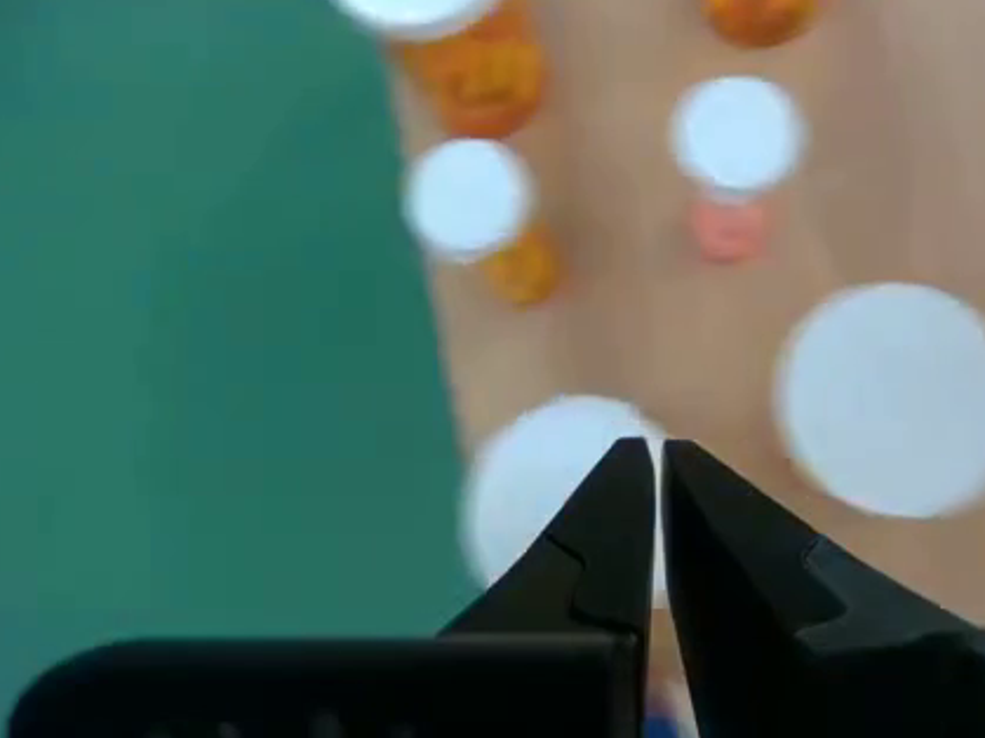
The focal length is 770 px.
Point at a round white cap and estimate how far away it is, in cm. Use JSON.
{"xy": [739, 128], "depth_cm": 16.4}
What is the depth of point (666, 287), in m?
0.223
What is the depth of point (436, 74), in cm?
20.3
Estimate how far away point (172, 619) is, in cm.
37.7
